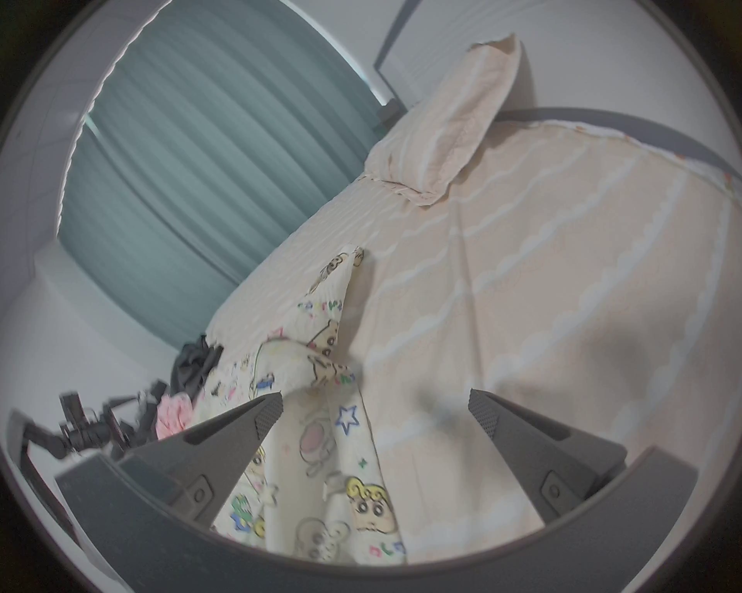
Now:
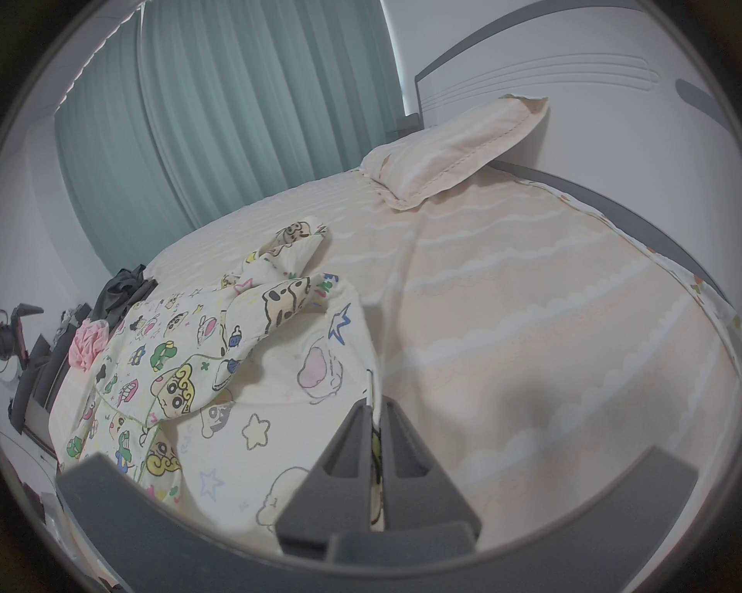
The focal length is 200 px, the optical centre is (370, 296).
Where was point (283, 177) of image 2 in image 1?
[297, 209]
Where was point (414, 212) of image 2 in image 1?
[444, 202]
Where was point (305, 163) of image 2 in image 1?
[312, 188]
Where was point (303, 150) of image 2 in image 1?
[305, 178]
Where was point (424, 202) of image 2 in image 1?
[449, 187]
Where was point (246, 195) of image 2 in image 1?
[271, 237]
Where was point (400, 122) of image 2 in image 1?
[381, 114]
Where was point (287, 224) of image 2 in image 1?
[325, 258]
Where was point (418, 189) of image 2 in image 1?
[437, 176]
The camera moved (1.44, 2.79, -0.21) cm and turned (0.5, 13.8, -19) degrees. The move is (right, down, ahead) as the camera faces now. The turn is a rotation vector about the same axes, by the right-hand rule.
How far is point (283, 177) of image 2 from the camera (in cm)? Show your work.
Same point in image 1: (297, 209)
Lens distortion: too large to triangulate
Depth ≈ 120.6 cm
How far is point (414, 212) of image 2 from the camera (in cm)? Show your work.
Same point in image 1: (444, 202)
Lens distortion: too large to triangulate
Depth ≈ 31.7 cm
